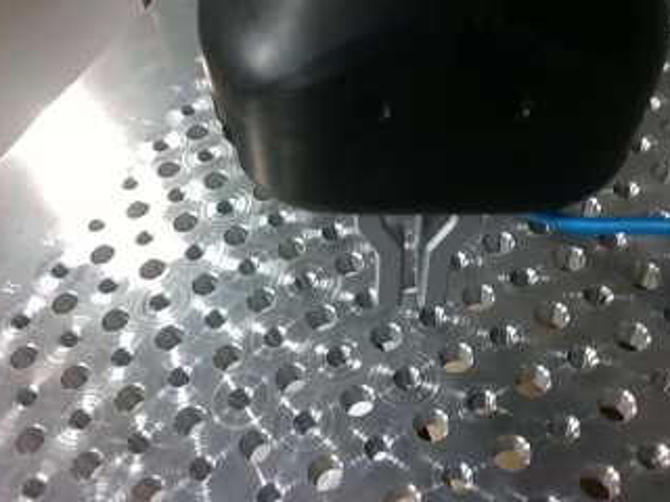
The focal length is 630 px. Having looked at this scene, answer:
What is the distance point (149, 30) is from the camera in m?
0.292

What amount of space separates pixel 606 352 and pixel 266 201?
4.55 inches

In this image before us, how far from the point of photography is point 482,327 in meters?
0.171

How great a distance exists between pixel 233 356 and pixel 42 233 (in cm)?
9.2

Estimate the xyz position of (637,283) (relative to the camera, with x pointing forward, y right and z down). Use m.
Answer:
(0.171, 0.082, 0.009)

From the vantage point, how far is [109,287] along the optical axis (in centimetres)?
20.4

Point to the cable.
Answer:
(664,222)

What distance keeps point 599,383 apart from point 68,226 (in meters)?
0.177

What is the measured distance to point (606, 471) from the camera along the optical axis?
143mm

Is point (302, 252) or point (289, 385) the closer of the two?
point (289, 385)

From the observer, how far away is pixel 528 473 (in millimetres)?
146

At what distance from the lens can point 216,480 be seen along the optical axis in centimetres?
15.9

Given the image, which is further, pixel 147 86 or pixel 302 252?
pixel 147 86

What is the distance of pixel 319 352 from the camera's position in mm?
176

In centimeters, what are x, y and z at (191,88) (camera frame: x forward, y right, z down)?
(26.1, -5.7, -6.5)

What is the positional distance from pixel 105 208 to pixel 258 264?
6.5 cm

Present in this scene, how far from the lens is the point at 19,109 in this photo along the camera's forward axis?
27.5 cm

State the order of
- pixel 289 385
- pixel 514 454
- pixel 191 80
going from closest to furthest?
pixel 514 454 → pixel 289 385 → pixel 191 80
